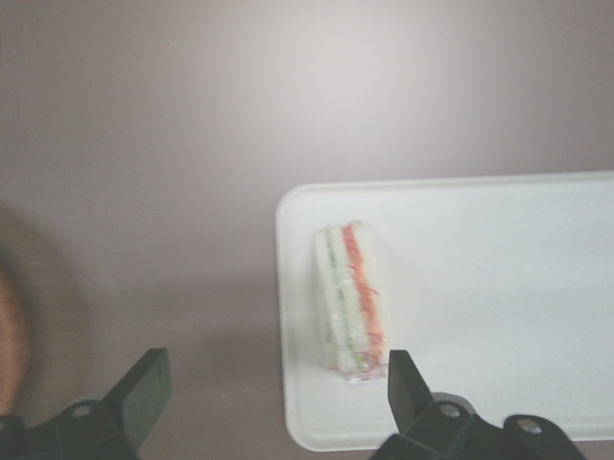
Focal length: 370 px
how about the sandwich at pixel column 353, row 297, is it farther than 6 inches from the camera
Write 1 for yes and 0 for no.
1
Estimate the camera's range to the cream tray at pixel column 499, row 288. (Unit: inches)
roughly 14.6 inches
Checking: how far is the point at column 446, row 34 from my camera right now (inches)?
roughly 14.5 inches
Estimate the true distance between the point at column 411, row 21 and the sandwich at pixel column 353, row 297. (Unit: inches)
roughly 11.0 inches
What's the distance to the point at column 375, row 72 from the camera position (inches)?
roughly 14.5 inches
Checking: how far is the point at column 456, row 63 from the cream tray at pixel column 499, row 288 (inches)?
roughly 9.0 inches
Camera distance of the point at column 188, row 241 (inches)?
roughly 14.7 inches
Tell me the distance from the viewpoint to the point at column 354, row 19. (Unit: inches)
roughly 14.5 inches
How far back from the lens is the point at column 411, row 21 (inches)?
roughly 14.5 inches
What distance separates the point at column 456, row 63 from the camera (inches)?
roughly 14.5 inches
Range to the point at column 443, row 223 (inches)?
roughly 14.6 inches
